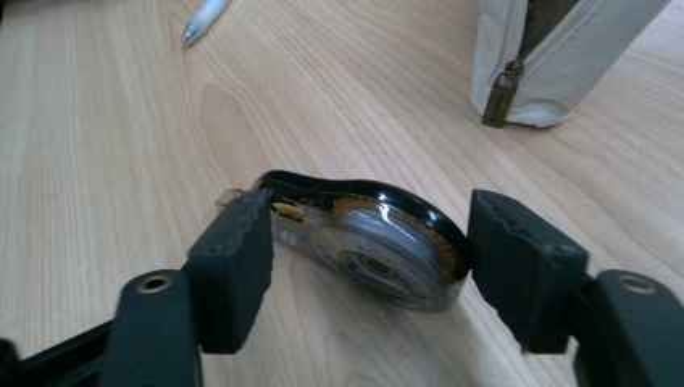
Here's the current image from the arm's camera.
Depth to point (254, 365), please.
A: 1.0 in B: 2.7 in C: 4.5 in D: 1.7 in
C
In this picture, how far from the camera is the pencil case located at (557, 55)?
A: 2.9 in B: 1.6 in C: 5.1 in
C
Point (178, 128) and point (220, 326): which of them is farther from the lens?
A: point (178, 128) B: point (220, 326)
A
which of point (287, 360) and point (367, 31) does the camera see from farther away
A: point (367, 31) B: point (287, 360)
A
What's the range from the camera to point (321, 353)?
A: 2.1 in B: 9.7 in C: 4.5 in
C
